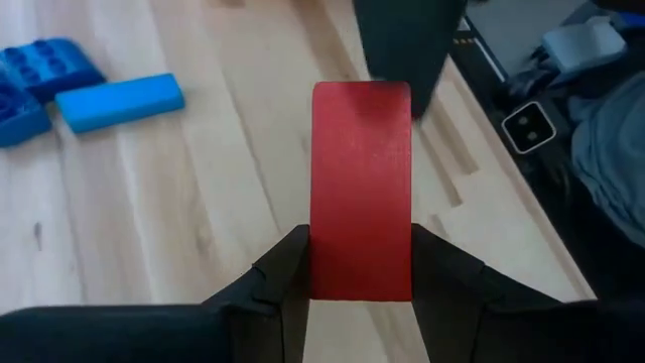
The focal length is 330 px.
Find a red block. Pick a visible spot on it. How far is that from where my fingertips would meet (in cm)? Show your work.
Where the fingertips would meet: at (355, 241), depth ≈ 11.0 cm
Red block: at (361, 208), depth ≈ 9.7 cm
Forward = object depth - fingertip depth = 9.7 - 11.0 = -1.3 cm
Right of the fingertips ≈ 0.1 cm
Down from the fingertips ≈ -1.2 cm
Total distance = sqrt(forward^2 + right^2 + down^2) = sqrt((-1.3)^2 + 0.1^2 + (-1.2)^2) = 1.8 cm
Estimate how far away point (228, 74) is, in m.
0.282
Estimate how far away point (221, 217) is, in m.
0.230
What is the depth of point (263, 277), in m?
0.069
